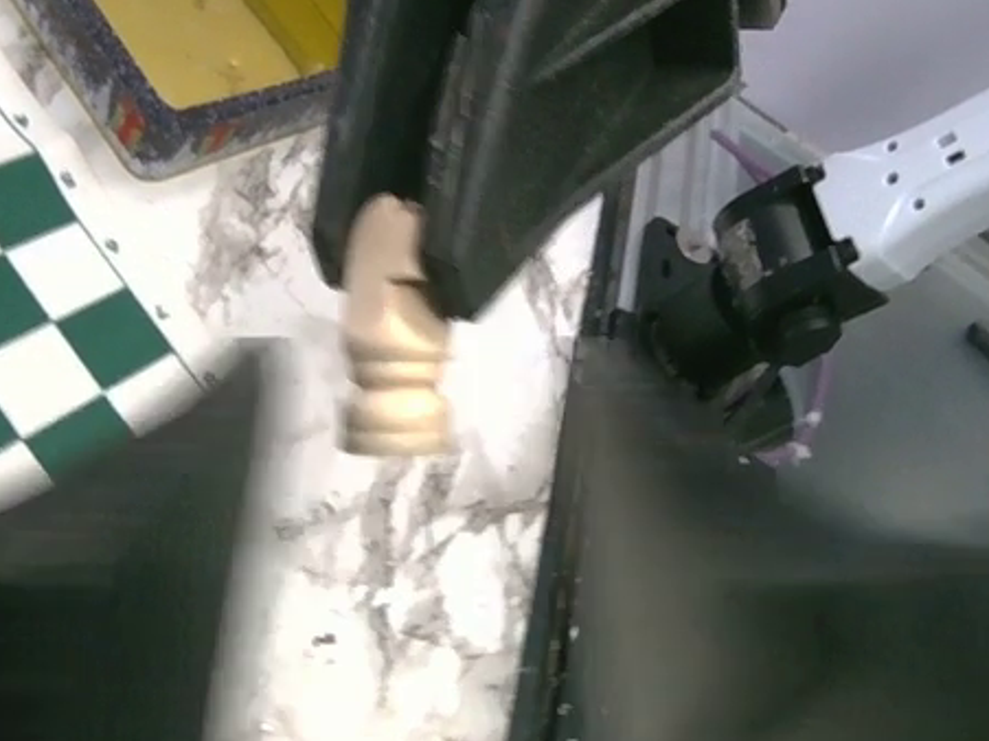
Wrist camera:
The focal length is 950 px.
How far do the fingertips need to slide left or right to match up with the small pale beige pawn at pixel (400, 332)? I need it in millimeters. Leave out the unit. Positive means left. 3
